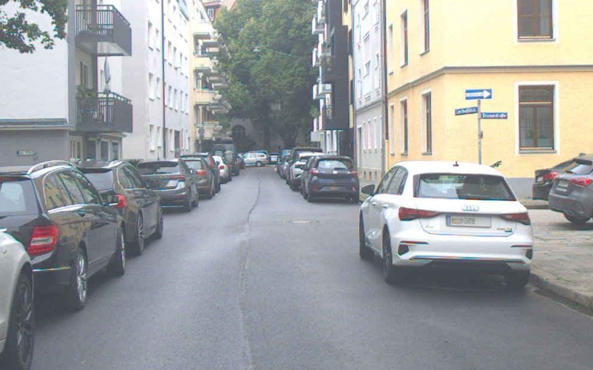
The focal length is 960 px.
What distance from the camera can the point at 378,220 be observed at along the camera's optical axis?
12760mm

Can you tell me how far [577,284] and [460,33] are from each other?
64.1 ft

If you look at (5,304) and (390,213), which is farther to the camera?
(390,213)

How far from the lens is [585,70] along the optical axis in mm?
29785

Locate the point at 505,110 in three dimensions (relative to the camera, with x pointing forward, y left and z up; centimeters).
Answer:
(2972, -650, 220)

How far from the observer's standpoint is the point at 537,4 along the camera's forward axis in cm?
3481

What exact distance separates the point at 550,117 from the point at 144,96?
2770 centimetres

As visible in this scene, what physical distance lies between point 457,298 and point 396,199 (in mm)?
1712

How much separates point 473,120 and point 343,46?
30213 millimetres

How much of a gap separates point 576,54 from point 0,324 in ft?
86.7

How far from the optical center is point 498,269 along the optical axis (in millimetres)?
11610

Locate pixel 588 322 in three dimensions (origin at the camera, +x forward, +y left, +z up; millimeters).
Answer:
(9134, -2762, -1240)

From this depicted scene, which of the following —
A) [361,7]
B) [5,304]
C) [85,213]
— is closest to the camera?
[5,304]

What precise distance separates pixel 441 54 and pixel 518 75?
96.0 inches

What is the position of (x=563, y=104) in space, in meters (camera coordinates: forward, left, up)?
(29.81, -8.31, 2.40)

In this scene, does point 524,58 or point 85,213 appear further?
point 524,58

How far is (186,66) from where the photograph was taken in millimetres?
75907

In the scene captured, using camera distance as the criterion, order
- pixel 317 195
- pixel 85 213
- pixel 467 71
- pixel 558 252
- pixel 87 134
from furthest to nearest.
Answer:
pixel 87 134, pixel 317 195, pixel 467 71, pixel 558 252, pixel 85 213

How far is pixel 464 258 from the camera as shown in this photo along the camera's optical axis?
36.3 feet

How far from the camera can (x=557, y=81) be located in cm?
2977

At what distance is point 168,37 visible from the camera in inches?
2510

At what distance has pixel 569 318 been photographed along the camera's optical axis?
30.9 feet

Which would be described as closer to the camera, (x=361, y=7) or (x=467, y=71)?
(x=467, y=71)
